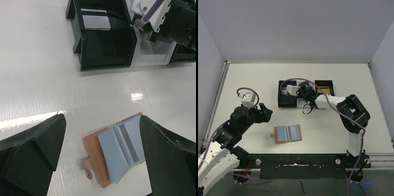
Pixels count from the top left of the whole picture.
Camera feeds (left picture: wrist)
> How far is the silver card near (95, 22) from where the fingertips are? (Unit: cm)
32cm
